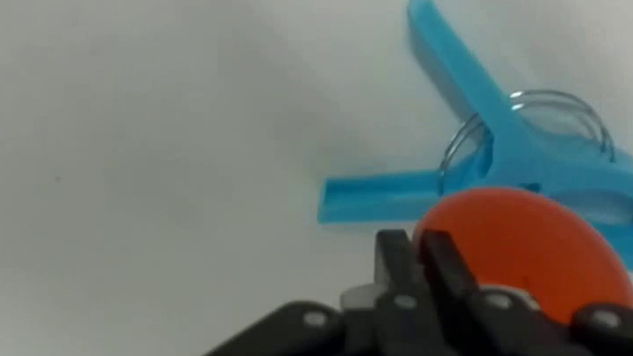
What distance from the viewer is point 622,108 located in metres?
0.226

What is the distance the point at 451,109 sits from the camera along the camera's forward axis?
23.0 centimetres

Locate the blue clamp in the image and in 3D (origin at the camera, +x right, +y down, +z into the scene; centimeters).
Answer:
(545, 159), at (7.6, -0.6, 21.8)

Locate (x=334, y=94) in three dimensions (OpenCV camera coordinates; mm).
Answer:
(6, -30, 230)

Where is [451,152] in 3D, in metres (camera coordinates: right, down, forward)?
(0.048, -0.009, 0.235)

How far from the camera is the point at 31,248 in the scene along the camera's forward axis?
0.264 metres

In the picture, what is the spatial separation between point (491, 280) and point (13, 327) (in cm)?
21.7

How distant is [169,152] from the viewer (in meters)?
0.243

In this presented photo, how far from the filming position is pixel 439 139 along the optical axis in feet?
0.768

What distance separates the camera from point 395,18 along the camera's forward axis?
0.218 meters

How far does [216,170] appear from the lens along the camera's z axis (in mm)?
245

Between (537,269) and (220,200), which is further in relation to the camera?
(220,200)

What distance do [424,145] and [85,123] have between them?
0.414 feet

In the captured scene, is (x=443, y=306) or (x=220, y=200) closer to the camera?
(x=443, y=306)

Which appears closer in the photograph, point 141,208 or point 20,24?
point 20,24

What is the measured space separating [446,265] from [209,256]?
0.135m

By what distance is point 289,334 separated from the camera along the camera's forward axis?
0.114 metres

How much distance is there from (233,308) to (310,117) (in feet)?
0.297
